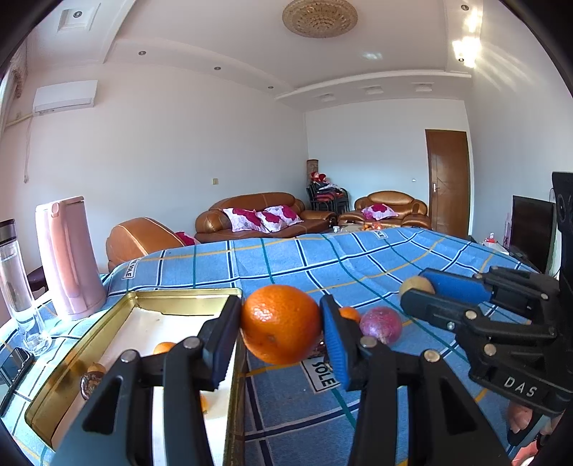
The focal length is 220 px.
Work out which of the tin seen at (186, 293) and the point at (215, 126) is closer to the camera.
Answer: tin seen at (186, 293)
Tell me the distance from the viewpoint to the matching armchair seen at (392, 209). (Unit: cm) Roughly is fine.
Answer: 332
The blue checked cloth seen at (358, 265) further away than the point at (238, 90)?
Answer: No.
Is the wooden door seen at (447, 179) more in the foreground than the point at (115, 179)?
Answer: No.
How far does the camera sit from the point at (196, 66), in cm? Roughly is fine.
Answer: 211
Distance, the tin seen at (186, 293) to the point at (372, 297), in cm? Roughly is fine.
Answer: 30
